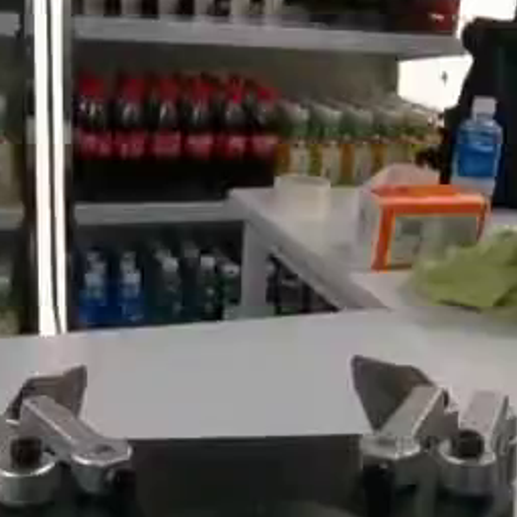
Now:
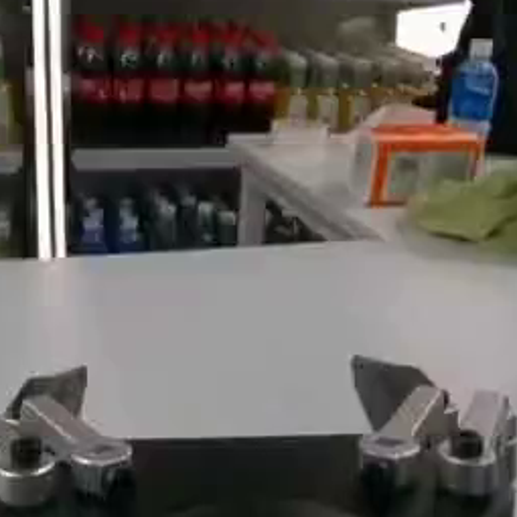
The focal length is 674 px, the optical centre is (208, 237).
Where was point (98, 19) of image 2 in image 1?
[100, 73]
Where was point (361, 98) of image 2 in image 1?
[364, 149]
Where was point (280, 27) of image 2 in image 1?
[282, 79]
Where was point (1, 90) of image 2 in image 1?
[2, 146]
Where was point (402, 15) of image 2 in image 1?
[403, 65]
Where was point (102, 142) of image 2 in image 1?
[104, 197]
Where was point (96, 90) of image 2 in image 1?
[98, 144]
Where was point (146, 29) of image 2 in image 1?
[148, 83]
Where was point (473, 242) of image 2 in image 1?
[481, 311]
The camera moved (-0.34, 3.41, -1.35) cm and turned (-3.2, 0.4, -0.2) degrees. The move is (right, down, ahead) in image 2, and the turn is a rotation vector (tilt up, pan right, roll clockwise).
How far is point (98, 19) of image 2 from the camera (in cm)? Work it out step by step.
Same point in image 1: (100, 73)
Lens distortion: small
With the camera's turn undone = (100, 73) rotated by (3.2, -0.4, 0.2) degrees = (94, 32)
Shift in y = 32 - 19 = 13 px
Pixels from centre = 32 - 237 = -205 px
Depth = (focal length * move down - pixels from centre * move ahead) / shift = (674 * 3.41 - (-205) * (-1.35)) / 13 = (2298.34 - 276.75) / 13 = 2021.59 / 13 = 155.5 cm
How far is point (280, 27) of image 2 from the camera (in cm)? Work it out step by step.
Same point in image 1: (282, 79)
Lens distortion: small
With the camera's turn undone = (282, 79) rotated by (3.2, -0.4, 0.2) degrees = (279, 39)
Shift in y = 39 - 27 = 12 px
Pixels from centre = 39 - 237 = -198 px
Depth = (focal length * move down - pixels from centre * move ahead) / shift = (674 * 3.41 - (-198) * (-1.35)) / 12 = (2298.34 - 267.3) / 12 = 2031.04 / 12 = 169.3 cm
